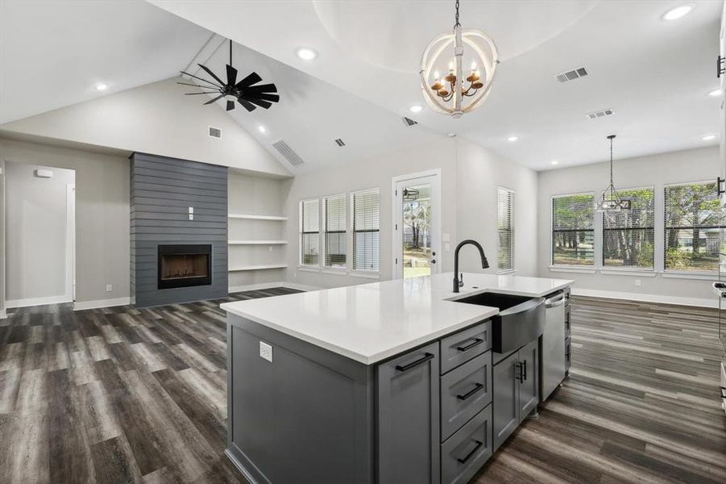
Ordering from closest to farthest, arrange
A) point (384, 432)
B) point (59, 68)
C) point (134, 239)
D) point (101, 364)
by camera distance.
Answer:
point (384, 432) < point (101, 364) < point (59, 68) < point (134, 239)

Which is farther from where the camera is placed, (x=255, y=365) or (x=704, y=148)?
(x=704, y=148)

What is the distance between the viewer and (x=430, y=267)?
564 centimetres

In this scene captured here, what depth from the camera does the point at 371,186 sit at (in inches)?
257

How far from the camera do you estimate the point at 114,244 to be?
6262 millimetres

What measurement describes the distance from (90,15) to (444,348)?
4393 millimetres

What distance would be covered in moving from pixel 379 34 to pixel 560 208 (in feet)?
21.2

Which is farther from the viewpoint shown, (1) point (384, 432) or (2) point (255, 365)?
(2) point (255, 365)

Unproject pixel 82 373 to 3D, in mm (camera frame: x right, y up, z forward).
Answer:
(-2641, -1241, 3092)

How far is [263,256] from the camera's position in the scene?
27.9 feet

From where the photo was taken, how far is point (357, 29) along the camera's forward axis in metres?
3.08

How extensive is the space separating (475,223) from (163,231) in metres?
5.81

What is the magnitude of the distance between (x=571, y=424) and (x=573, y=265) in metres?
6.28

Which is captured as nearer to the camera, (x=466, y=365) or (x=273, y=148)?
(x=466, y=365)

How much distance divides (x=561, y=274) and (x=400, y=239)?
4.38 m

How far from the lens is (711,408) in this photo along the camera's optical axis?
2451 mm

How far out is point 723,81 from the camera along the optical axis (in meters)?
2.29

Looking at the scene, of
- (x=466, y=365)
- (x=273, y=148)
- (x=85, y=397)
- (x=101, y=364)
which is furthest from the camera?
(x=273, y=148)

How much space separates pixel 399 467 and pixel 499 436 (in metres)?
0.96

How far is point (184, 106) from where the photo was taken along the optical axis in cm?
652

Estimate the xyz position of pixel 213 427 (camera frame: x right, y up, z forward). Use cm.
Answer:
(-101, -125, 221)

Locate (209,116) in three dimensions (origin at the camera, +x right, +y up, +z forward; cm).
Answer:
(-322, 264, 691)

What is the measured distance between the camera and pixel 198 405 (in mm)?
2508
